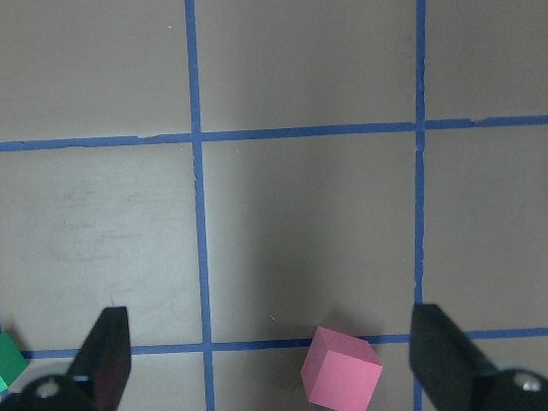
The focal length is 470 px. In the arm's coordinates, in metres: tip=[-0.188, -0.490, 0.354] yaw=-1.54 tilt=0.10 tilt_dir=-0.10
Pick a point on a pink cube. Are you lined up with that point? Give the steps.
Pink cube: at (340, 378)
Where the gripper would land: (249, 201)
Error right in the image ≈ 0.088 m
Error up in the image ≈ -0.173 m
Image right, in the arm's axes = (cos(yaw), sin(yaw)) = (cos(-1.54), sin(-1.54)) = (0.031, -1.000)
Image up, in the arm's axes = (-sin(yaw), cos(yaw)) = (1.000, 0.031)
Move = error right · image right + error up · image up = 0.088 · (0.031, -1.000) + (-0.173) · (1.000, 0.031) = (-0.170, -0.093) m
Target = tip + move = (-0.188, -0.490) + (-0.170, -0.093) = (-0.358, -0.583) m
Length of the move = √((-0.170)² + (-0.093)²) = 0.194 m
Lined up (within 0.02 m)? 0.194 ≥ 0.02, so no
